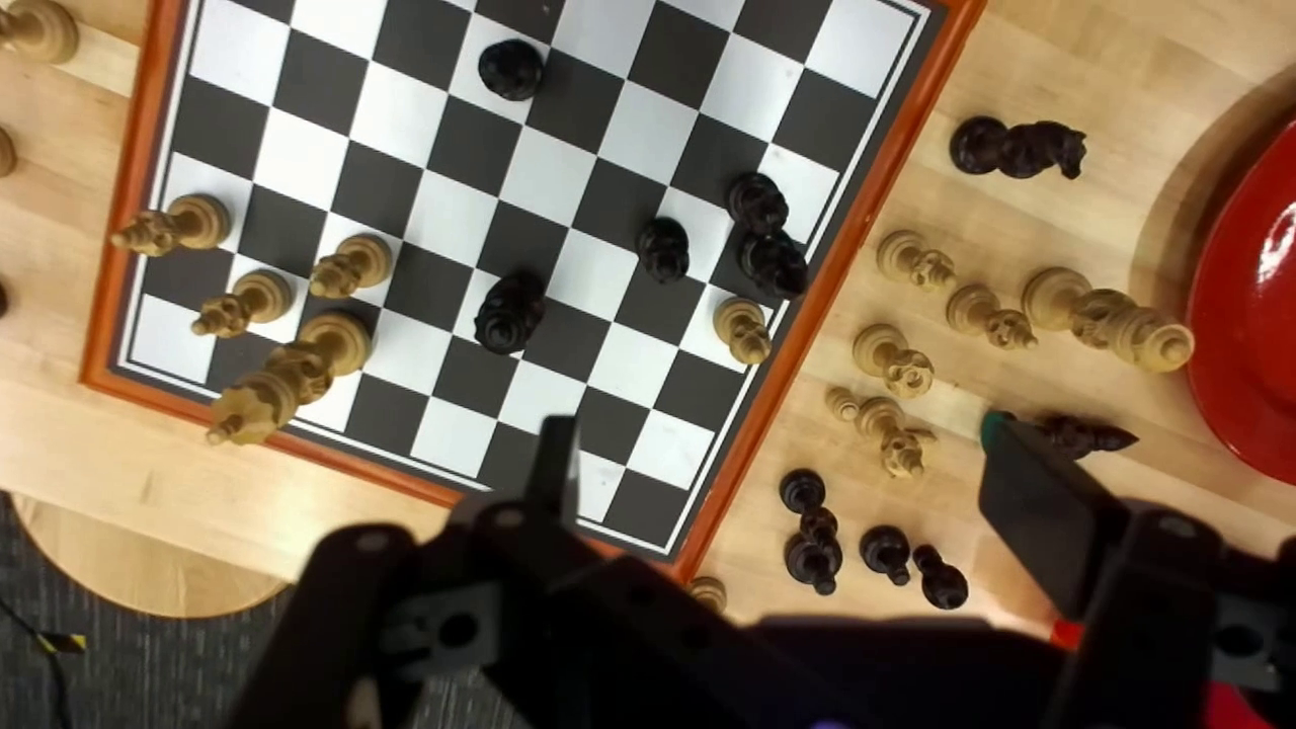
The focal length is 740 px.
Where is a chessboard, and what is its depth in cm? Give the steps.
Position in the image: (317, 114)
Endpoints: (138, 83), (837, 290)
Size in pixels = √((837 − 138)² + (290 − 83)²) = 729 px
Actual size ≈ 37.4 cm
Depth = focal length × actual size ÷ size in pixels = 740 × 37.4 ÷ 729 = 38.0 cm
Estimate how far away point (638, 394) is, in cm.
42.1
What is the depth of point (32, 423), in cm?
44.0
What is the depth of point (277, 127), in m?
0.373
